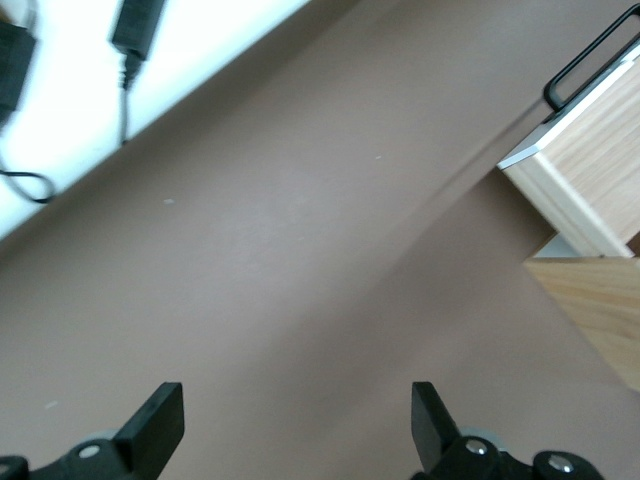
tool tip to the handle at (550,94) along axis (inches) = 11
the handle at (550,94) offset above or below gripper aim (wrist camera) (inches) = up 8
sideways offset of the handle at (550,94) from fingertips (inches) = right 10
